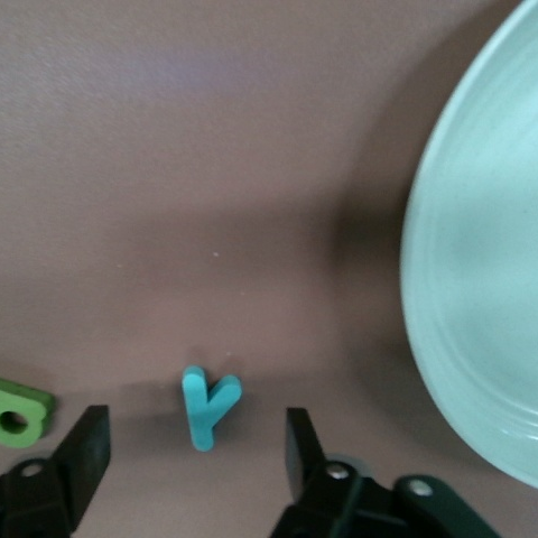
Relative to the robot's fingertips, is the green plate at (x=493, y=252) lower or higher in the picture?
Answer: The green plate at (x=493, y=252) is higher in the picture.
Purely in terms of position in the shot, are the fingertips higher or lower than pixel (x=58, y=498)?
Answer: The fingertips are higher in the shot.
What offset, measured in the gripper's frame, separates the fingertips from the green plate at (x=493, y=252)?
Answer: 10.9 cm right, 6.7 cm up and 0.2 cm forward in the hand's frame.
